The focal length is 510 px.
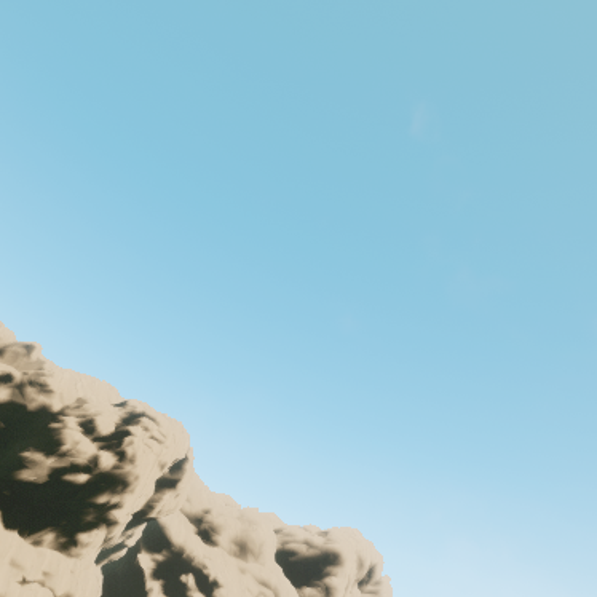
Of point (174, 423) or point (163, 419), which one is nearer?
point (163, 419)

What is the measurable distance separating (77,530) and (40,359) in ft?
75.7

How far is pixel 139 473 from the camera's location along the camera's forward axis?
47.7 m

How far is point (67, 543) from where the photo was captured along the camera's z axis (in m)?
42.8

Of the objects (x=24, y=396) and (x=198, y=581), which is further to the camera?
(x=198, y=581)

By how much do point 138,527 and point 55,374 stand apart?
785 inches

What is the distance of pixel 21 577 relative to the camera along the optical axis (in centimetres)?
3776

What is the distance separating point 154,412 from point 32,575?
20267mm

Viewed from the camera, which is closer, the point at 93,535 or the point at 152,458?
the point at 93,535

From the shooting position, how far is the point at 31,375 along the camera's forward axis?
53899 mm

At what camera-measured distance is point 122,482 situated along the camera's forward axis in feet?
153

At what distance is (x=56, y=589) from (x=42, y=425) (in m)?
17.4

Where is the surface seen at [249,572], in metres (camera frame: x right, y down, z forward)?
(-6.77, 38.23, 66.72)

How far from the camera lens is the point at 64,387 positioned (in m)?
54.9

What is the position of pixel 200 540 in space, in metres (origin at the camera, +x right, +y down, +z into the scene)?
(-14.04, 34.95, 68.98)

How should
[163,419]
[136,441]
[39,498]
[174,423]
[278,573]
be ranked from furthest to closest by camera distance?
[278,573], [174,423], [163,419], [136,441], [39,498]

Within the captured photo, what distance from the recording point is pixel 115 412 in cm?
5459

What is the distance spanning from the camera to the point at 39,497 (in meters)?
43.3

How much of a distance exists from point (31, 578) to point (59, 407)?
713 inches

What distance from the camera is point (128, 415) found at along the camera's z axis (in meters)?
54.6

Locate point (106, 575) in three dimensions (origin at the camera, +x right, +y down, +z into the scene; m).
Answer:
(-25.29, 36.80, 62.55)

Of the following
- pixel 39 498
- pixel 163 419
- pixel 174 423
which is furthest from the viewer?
pixel 174 423

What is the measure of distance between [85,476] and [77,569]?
25.9ft
